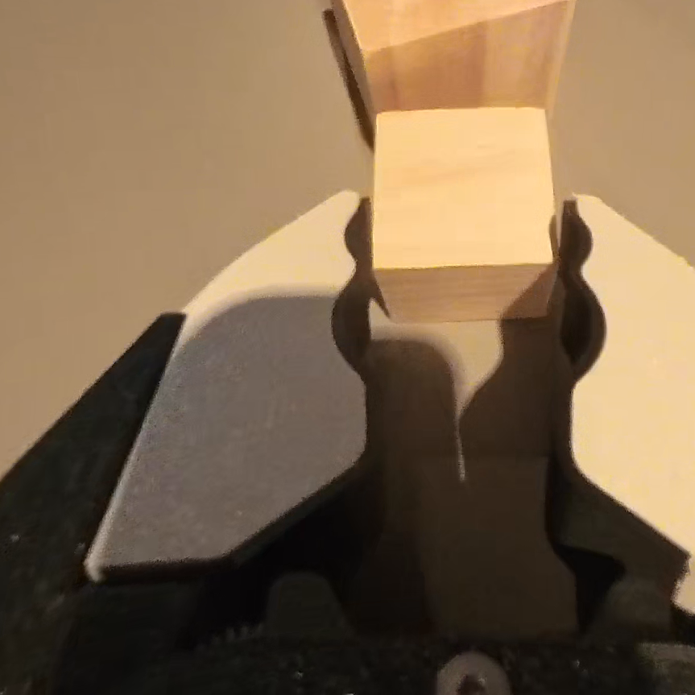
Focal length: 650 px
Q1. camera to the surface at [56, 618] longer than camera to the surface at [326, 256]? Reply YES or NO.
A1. NO.

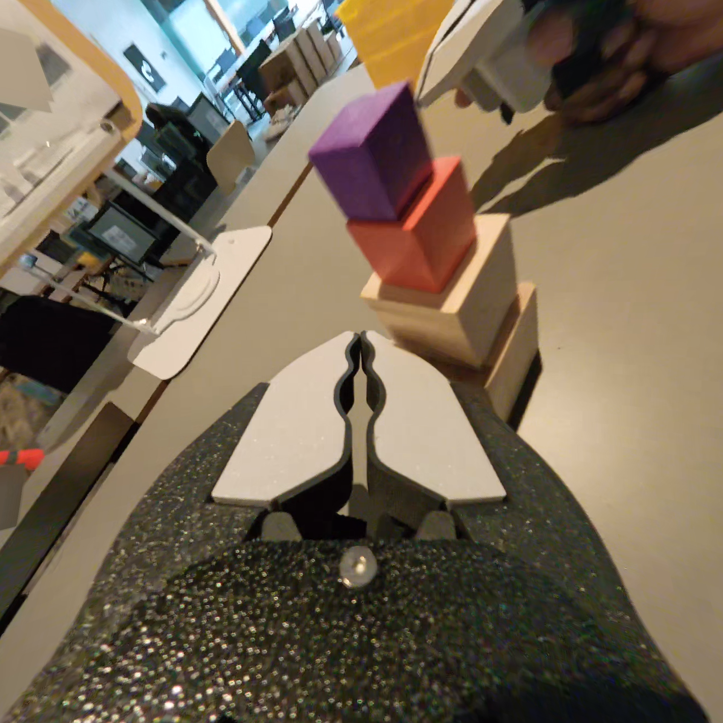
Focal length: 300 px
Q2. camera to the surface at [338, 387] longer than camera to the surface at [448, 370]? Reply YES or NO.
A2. NO.

